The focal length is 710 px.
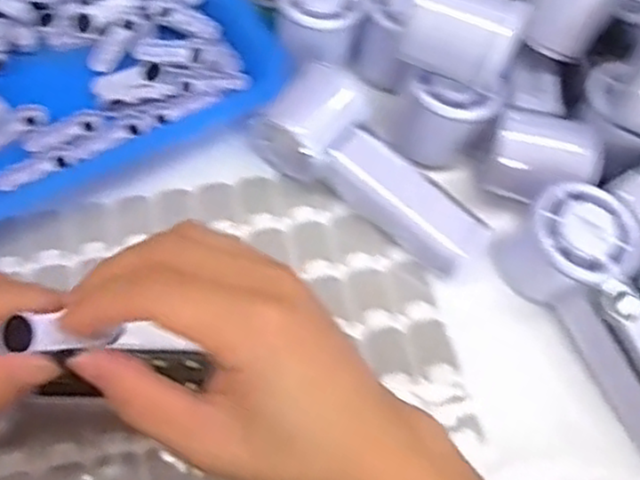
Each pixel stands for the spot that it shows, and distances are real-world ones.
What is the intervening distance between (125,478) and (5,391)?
129 millimetres

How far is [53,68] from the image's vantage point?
1.551 ft

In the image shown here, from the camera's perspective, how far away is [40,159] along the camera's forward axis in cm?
43.2

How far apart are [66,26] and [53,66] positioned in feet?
0.098

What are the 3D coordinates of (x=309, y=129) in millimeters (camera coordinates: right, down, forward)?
(-7, -69, 434)

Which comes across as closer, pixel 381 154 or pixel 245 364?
pixel 245 364

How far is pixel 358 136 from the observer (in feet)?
1.439

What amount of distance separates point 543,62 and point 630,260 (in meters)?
0.156

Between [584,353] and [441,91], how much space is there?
0.557 ft

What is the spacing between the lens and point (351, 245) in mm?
450

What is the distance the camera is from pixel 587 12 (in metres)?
0.444

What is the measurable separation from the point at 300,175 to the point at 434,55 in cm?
10.8

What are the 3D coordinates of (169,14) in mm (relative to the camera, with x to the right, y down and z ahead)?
(-110, -164, 489)

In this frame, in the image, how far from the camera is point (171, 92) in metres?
0.466

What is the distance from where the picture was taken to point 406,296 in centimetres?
44.4

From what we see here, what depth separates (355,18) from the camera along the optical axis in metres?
0.452

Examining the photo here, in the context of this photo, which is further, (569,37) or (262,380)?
(569,37)

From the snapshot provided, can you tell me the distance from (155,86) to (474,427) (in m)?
0.284

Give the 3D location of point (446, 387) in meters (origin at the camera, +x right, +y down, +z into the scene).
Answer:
(0.069, 0.080, 0.425)

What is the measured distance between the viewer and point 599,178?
44.2cm
